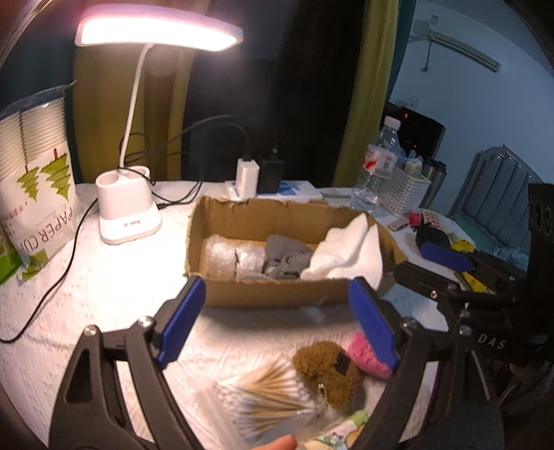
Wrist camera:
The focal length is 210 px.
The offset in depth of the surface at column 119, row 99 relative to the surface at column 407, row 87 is -1.178 metres.
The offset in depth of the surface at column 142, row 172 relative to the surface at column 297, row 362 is 0.129 metres.
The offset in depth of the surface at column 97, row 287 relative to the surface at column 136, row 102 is -0.136 metres.
